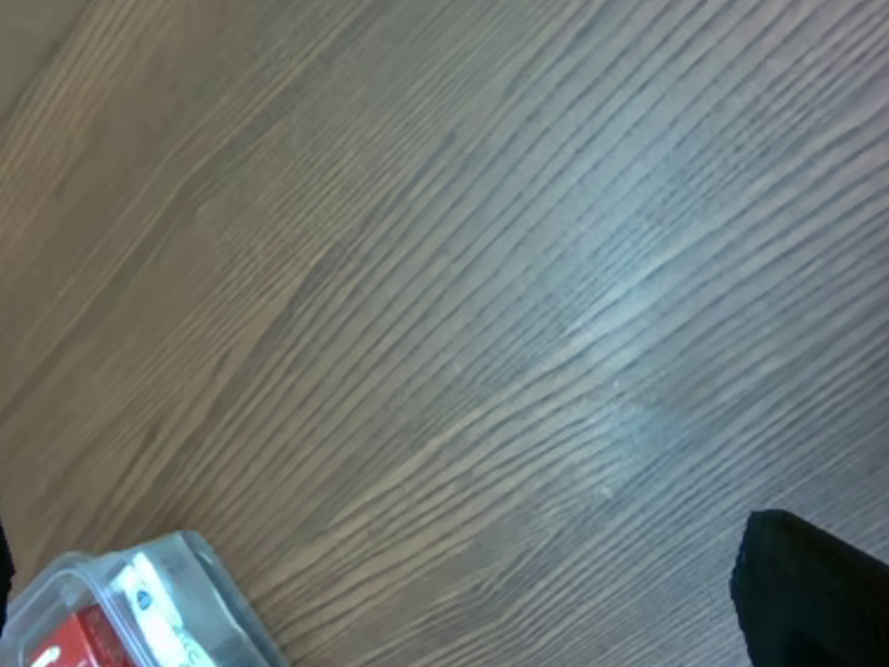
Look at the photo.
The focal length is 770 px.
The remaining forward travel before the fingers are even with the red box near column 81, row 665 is 225 millimeters.
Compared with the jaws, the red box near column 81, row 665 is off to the left.
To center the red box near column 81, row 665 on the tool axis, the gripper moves 160 millimeters left and 309 millimeters down.
